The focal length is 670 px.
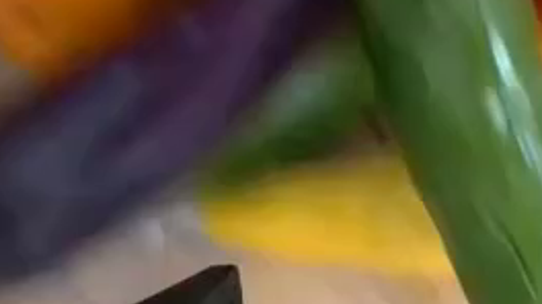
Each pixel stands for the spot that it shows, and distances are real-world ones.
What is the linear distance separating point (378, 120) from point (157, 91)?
0.299 feet

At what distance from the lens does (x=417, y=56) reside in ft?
0.487

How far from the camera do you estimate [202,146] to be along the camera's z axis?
188mm

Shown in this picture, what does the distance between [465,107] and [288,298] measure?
13.6 cm

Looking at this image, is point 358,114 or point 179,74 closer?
point 179,74

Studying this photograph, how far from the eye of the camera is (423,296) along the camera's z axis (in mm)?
249

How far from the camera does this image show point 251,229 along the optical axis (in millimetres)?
221

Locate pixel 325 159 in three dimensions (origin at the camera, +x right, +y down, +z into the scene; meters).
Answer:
(0.020, 0.003, 0.244)

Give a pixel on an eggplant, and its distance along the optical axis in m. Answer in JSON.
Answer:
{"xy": [118, 146], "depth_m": 0.179}

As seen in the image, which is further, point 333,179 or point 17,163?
point 333,179

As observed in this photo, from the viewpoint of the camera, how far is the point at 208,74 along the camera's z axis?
0.179 metres

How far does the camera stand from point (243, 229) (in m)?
0.224

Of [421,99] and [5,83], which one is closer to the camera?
[421,99]

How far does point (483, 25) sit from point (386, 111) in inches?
1.30

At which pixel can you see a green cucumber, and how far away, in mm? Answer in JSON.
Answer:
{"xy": [475, 116], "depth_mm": 142}

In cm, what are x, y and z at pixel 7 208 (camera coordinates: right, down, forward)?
(-6.1, 1.4, 17.9)

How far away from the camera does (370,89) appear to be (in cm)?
22.0

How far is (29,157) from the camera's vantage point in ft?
0.589

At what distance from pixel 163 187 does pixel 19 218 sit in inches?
1.33
